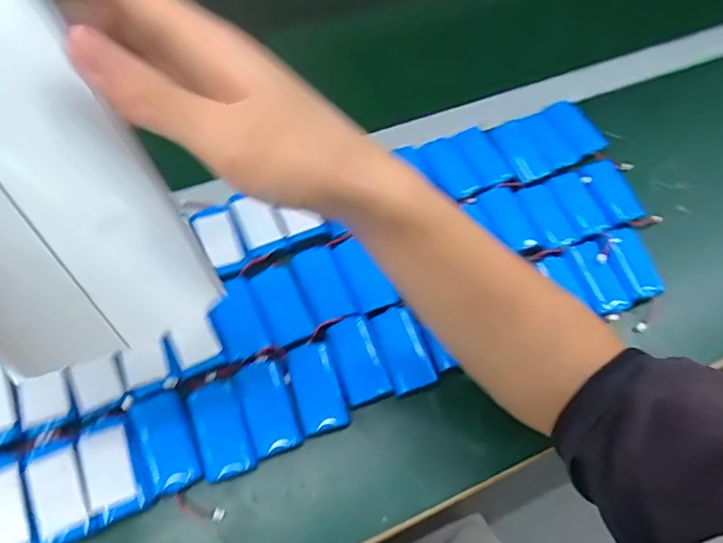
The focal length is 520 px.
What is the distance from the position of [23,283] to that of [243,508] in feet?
0.768

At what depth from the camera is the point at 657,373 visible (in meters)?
0.316

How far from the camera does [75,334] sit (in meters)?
0.225

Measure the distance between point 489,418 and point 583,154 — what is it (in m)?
0.283

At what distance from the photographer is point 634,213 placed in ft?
1.645

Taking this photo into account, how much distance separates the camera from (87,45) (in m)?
0.175

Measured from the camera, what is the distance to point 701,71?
673 millimetres

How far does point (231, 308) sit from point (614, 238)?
1.125 ft

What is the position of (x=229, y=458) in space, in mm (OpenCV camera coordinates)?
(-95, 135, 367)

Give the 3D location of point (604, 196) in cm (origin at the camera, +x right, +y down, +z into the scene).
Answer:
(22.8, -7.0, 50.7)

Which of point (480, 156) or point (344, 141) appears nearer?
point (344, 141)

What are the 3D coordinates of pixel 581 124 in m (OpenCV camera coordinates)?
(0.216, -0.145, 0.532)

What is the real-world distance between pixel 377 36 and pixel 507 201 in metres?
0.351

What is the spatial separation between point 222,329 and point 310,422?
0.327ft

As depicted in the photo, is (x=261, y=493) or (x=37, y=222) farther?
(x=261, y=493)

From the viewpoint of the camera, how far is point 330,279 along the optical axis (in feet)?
1.419

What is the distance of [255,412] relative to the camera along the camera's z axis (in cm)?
38.5

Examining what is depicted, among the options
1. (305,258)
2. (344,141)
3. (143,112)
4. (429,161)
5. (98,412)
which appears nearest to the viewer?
(143,112)

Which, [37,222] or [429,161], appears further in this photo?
[429,161]

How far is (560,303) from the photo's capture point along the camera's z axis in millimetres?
330

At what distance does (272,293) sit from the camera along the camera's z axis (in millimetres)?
429

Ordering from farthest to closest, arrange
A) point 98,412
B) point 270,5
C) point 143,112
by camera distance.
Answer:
point 270,5 → point 98,412 → point 143,112

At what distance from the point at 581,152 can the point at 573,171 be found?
0.028 m
